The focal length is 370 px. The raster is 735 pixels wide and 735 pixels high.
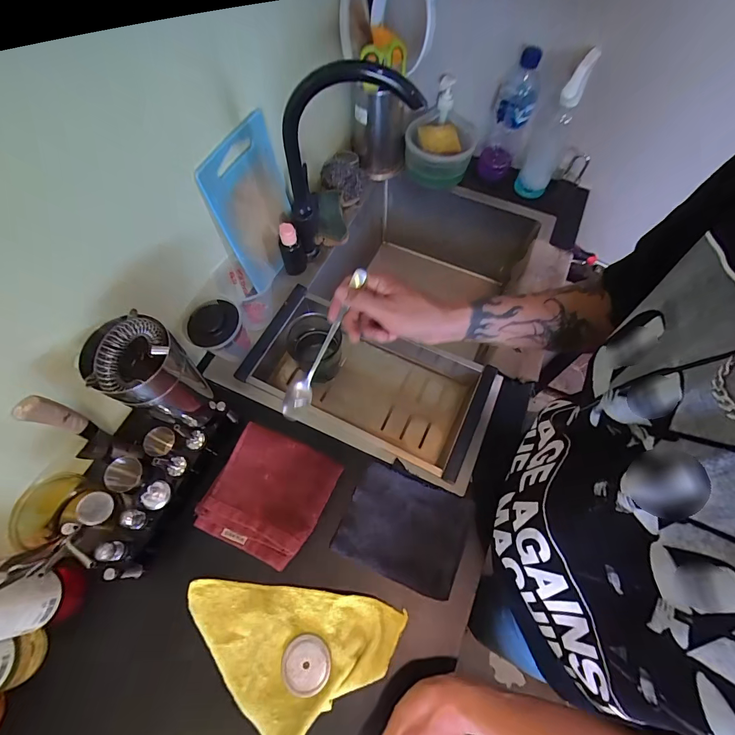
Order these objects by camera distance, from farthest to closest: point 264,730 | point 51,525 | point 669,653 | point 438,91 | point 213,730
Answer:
point 438,91, point 213,730, point 51,525, point 264,730, point 669,653

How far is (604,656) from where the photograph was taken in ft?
0.959

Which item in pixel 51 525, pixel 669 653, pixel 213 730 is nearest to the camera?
pixel 669 653

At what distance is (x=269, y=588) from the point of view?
0.481m

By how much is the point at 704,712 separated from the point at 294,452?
452 millimetres

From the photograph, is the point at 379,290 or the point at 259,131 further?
the point at 259,131

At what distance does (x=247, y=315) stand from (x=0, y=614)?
42.5 centimetres

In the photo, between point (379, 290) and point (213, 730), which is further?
point (213, 730)

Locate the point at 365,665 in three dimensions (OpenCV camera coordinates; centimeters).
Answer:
(-0.2, 34.9, 43.9)

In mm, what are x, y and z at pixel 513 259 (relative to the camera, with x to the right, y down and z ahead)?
(344, -255, 884)

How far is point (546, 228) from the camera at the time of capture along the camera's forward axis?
0.792 metres

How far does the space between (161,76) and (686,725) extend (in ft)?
2.558

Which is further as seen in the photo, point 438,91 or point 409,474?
point 438,91

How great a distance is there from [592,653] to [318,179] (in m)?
0.798

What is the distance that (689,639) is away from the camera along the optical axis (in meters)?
0.205

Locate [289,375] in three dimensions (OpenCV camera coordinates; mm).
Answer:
(-139, 14, 668)

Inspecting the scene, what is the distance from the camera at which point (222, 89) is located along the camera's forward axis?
0.481m

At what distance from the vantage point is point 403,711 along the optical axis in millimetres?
392

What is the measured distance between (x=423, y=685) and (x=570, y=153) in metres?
0.922

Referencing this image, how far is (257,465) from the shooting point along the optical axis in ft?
1.747

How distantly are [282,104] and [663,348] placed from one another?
0.537m

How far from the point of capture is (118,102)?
0.553m

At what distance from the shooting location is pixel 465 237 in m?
0.841
